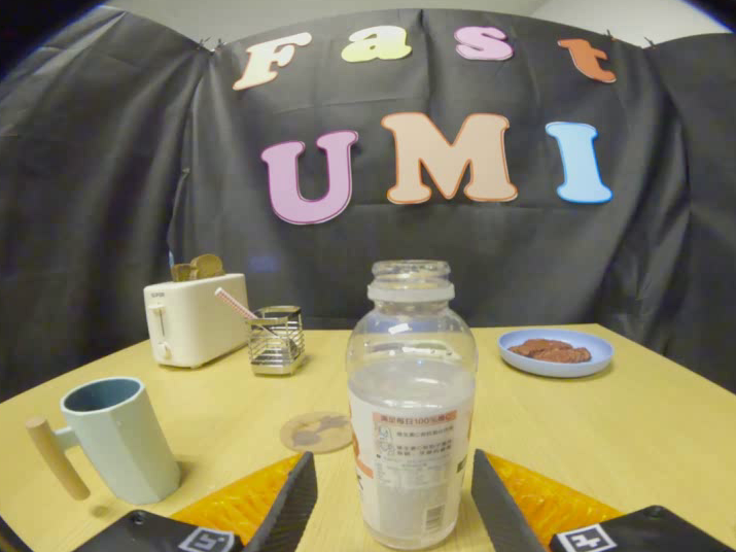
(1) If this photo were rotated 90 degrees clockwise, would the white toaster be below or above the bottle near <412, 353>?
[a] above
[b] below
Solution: a
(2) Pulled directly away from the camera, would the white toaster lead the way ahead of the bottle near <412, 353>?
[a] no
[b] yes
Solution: b
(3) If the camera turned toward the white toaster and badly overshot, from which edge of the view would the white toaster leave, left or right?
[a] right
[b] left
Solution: a
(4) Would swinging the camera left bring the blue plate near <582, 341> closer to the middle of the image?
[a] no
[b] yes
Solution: a
